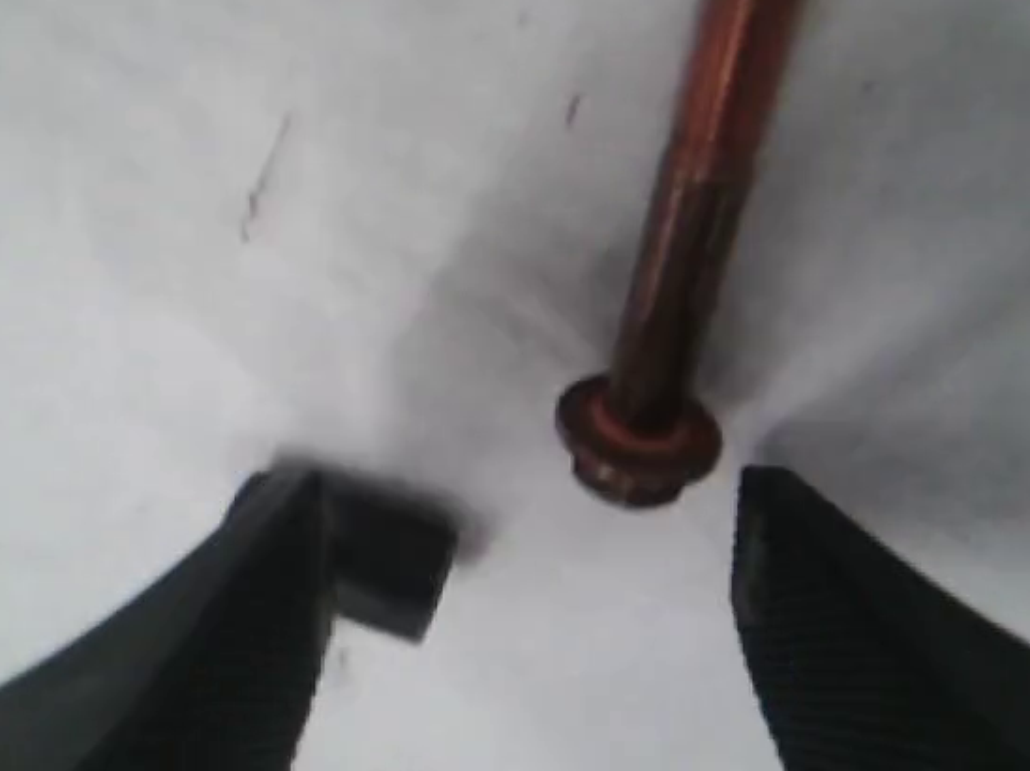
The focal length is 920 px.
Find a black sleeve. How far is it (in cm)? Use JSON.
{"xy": [391, 563], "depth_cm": 14.8}
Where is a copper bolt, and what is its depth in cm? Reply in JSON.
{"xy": [680, 265], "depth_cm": 10.7}
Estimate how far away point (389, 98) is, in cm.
11.4
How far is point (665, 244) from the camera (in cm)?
10.7
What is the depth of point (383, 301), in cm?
13.2
